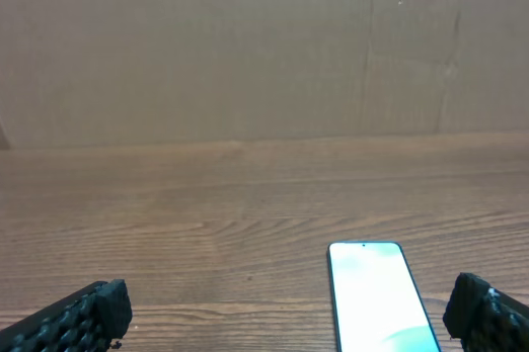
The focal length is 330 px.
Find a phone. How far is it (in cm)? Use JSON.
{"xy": [383, 328], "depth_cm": 26.9}
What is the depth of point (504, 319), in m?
0.070
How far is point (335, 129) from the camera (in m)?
0.617
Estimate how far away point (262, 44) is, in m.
0.548
